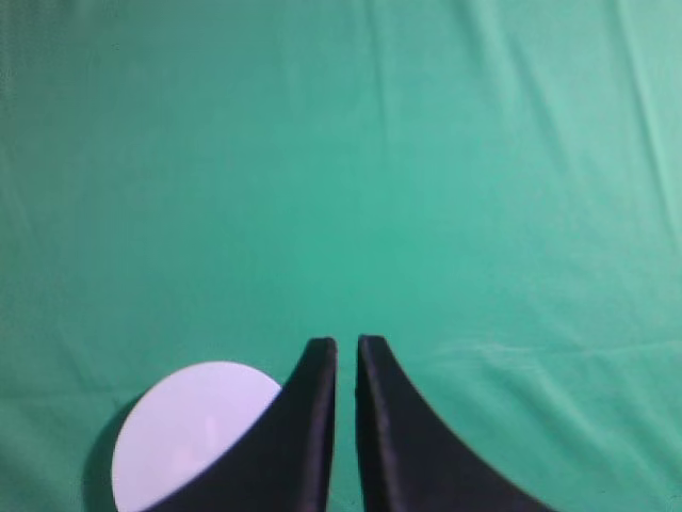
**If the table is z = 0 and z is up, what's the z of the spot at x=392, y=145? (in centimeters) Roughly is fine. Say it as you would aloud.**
zero centimetres

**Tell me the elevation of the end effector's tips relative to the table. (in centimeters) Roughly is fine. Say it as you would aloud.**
twenty-four centimetres

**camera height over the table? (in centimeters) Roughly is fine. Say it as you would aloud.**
thirty-seven centimetres

